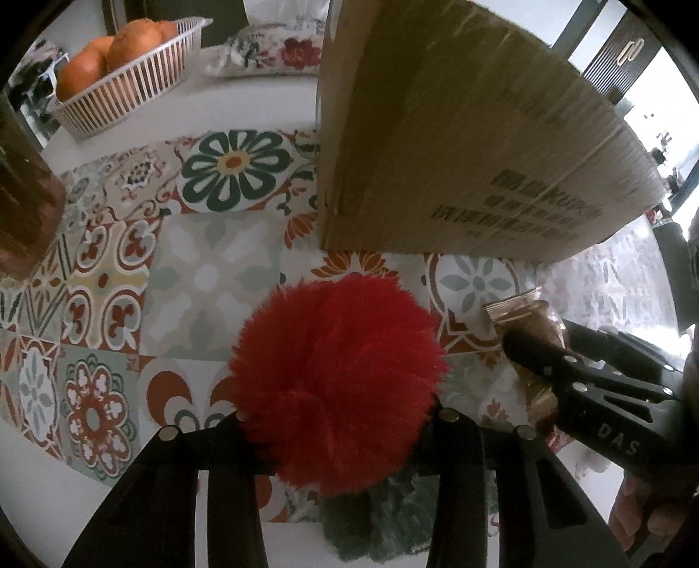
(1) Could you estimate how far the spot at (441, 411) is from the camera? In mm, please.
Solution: 79 millimetres.
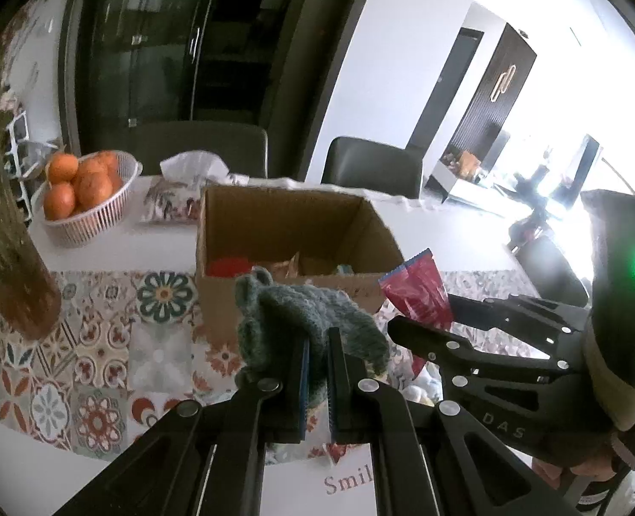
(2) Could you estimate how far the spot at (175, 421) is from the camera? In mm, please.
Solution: 55 millimetres.
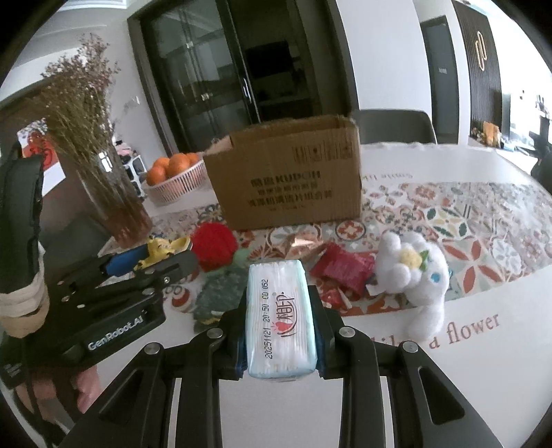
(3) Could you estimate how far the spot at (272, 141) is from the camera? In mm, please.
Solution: 263 millimetres.
